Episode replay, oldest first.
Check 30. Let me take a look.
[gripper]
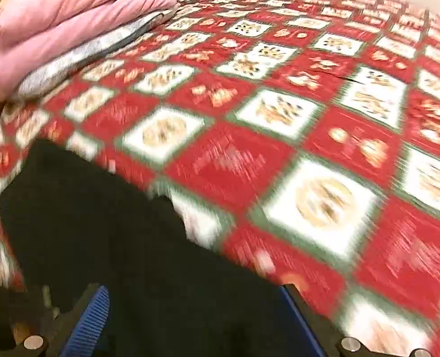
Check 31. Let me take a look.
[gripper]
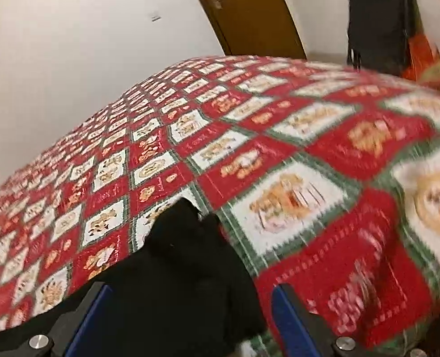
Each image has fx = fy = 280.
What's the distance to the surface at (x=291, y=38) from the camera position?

~258.7 cm

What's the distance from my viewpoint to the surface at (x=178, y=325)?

~14.8 cm

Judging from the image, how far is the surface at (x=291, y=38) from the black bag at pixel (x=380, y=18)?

~126.6 cm

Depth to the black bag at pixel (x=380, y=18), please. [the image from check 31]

~142.3 cm

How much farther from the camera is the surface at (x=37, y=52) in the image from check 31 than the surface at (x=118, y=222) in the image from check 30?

159.2 cm

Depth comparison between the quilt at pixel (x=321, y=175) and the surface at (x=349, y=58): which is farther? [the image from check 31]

the surface at (x=349, y=58)

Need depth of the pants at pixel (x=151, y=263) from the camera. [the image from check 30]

~18.1 cm

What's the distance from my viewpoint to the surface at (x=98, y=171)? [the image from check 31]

~58.6 cm

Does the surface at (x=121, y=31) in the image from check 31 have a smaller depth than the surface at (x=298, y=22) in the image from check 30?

no

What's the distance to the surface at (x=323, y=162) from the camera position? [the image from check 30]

~24.4 cm

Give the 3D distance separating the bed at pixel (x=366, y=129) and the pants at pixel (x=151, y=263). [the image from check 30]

~25.6 cm

